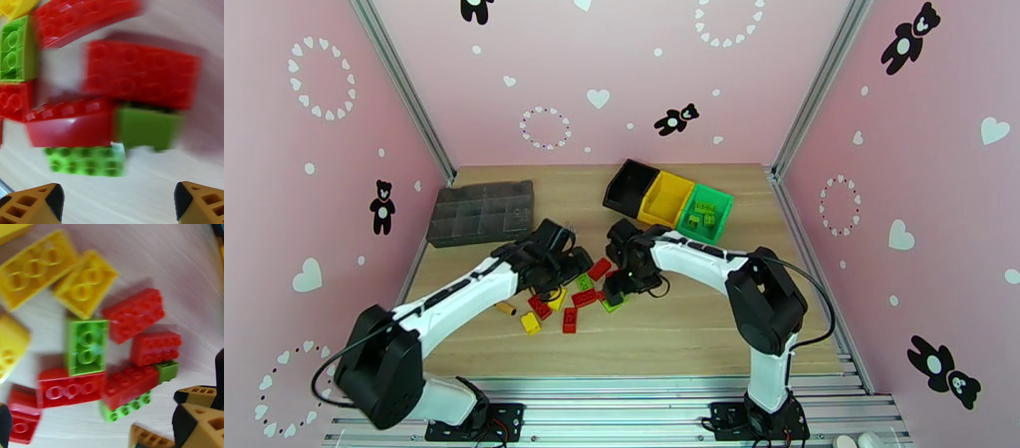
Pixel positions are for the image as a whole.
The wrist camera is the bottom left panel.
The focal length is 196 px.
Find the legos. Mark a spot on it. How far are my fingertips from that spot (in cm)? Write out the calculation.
Where the fingertips would meet: at (94, 417), depth ≈ 9.0 cm
Legos: at (84, 345), depth ≈ 16.2 cm
Forward = object depth − fingertip depth = 16.2 − 9.0 = 7.2 cm
Right of the fingertips ≈ -0.7 cm
Down from the fingertips ≈ -2.8 cm
Total distance = √(forward² + right² + down²) = √(7.2² + (-0.7)² + (-2.8)²) = 7.8 cm
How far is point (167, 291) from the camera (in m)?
0.219
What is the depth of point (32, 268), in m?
0.133
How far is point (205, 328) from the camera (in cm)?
27.6
